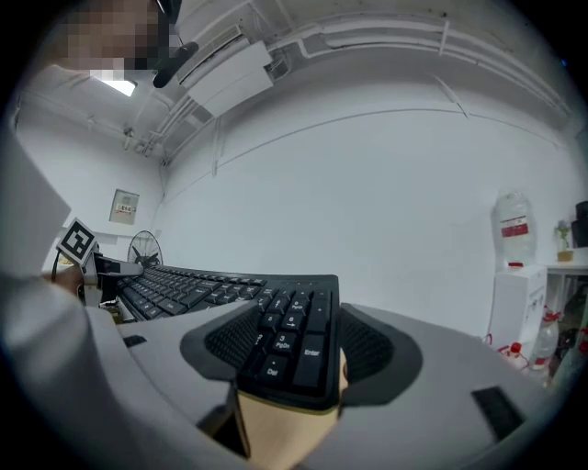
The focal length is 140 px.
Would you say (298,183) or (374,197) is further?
(298,183)

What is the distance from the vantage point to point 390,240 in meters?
0.690

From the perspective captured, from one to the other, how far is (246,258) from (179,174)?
2.021m

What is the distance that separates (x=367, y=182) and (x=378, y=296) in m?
0.677

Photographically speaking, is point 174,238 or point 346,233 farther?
point 174,238

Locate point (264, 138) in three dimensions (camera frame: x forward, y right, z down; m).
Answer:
(1.132, -0.311, -0.916)

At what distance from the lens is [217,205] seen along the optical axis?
4.045 feet

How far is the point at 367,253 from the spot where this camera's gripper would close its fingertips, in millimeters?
739

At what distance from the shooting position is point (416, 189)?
655 mm

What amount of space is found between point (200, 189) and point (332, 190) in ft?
4.888

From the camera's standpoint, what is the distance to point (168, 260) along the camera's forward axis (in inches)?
61.18

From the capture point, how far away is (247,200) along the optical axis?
1.090 m

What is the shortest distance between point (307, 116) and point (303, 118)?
44 mm

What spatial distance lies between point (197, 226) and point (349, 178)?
4.990 feet

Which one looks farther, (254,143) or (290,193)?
(254,143)

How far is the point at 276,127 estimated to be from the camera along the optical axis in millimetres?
1108

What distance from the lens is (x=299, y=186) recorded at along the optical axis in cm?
93.2

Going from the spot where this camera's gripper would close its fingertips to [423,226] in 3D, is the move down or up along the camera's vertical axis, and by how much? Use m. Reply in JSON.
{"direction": "up", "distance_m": 0.105}

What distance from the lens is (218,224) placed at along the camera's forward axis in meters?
1.192

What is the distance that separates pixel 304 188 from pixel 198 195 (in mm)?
1301

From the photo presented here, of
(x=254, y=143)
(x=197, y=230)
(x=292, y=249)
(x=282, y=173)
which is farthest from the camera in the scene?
(x=197, y=230)

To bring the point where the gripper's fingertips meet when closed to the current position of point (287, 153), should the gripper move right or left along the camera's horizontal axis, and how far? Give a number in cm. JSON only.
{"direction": "left", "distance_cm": 7.4}

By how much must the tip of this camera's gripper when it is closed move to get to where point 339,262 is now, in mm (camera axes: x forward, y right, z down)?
(671, 251, 102)

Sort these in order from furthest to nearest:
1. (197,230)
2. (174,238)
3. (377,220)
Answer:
(174,238) → (197,230) → (377,220)

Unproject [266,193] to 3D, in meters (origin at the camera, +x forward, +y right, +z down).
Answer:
(1.026, -0.233, -0.324)

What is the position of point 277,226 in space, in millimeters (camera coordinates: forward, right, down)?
(955, -141, -63)

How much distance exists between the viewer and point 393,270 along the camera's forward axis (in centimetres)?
66.1
